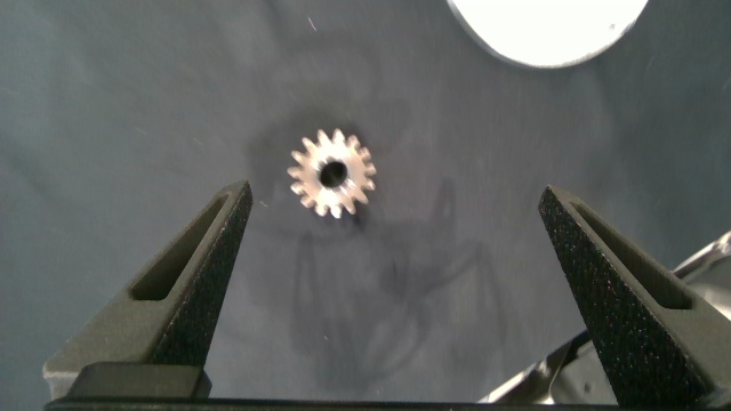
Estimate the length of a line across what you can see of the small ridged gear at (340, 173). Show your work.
Actual size: about 4.3 cm
Edges: (289, 173), (374, 173)
Size in pixels = 374 - 289 = 85 px
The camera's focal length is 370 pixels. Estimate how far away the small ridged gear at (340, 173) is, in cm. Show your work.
Distance = focal length * actual size / size in pixels = 370 * 4.3 / 85 = 18.7 cm
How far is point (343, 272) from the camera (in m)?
0.223
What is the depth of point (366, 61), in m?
0.204
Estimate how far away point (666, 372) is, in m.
0.070
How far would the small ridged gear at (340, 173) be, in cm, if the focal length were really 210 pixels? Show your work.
Distance = focal length * actual size / size in pixels = 210 * 4.3 / 85 = 10.6 cm
